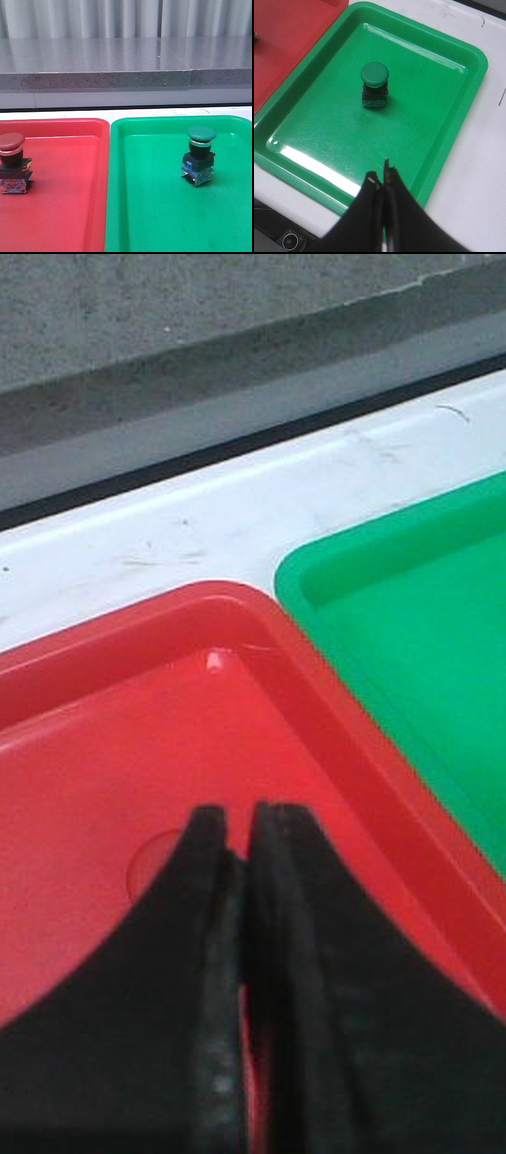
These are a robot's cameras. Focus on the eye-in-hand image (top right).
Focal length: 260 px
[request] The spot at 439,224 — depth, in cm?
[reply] Somewhere near 33.9 cm.
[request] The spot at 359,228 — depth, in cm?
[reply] Somewhere near 7.1 cm.
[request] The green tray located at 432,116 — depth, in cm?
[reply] Somewhere near 39.9 cm.
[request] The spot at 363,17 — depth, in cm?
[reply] Somewhere near 46.0 cm.
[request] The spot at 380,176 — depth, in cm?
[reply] Somewhere near 10.5 cm.
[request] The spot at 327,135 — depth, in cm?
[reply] Somewhere near 37.6 cm.
